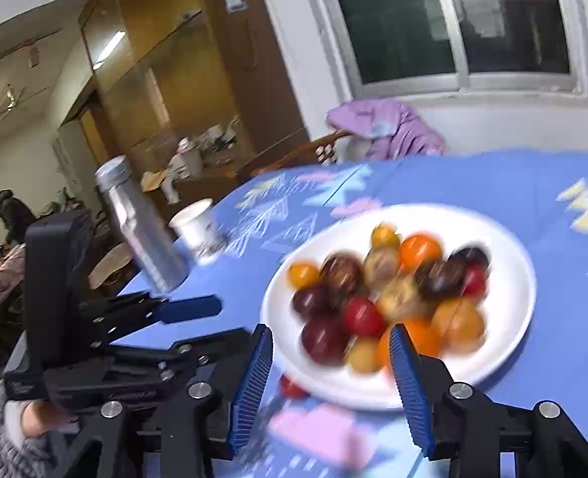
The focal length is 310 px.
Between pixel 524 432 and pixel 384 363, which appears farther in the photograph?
pixel 384 363

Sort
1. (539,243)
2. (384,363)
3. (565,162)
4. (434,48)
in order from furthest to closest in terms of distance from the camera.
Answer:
(434,48) → (565,162) → (539,243) → (384,363)

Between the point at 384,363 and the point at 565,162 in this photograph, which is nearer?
the point at 384,363

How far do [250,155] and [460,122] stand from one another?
0.917 metres

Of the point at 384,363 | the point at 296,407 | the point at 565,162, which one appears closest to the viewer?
the point at 384,363

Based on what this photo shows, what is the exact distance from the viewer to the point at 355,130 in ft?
3.726

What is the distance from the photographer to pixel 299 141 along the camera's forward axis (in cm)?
151.1

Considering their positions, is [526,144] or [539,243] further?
[526,144]

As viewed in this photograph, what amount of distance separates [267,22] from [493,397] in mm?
1606

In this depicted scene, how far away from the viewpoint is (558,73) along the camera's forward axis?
81.8cm

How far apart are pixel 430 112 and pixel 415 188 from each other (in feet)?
3.089

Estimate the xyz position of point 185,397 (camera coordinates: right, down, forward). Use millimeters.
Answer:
(-32, 44, 75)

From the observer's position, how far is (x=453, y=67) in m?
1.111

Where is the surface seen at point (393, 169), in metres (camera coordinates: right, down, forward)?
(0.179, -0.127, 0.533)

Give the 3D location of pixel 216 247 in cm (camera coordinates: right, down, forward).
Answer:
(-12.7, 1.3, 50.0)

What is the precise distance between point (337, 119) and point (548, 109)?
89.4cm

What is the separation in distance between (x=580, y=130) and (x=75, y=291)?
1515mm

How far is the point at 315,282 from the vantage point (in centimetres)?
30.4

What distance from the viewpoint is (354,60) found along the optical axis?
4.433ft

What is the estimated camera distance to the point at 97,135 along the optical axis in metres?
3.432

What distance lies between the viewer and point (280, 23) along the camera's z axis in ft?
4.138

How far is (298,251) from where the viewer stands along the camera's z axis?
14.29 inches

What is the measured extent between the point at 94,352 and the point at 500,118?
4.626ft
